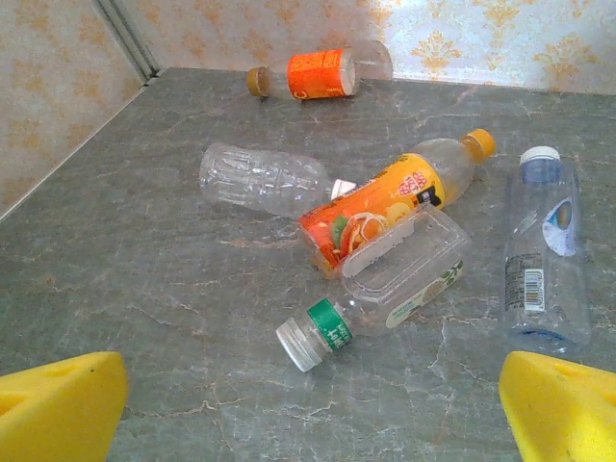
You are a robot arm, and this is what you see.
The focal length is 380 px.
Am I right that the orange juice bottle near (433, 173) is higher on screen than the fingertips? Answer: Yes
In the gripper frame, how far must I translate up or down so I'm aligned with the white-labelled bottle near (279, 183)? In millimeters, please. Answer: 52 mm down
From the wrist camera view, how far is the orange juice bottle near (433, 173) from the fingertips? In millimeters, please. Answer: 269 mm
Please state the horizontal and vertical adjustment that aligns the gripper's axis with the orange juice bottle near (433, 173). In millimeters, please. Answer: 106 mm right / 28 mm down
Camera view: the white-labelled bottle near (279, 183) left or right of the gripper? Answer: Left
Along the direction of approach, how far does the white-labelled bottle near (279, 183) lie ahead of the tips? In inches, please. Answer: 11.4 in
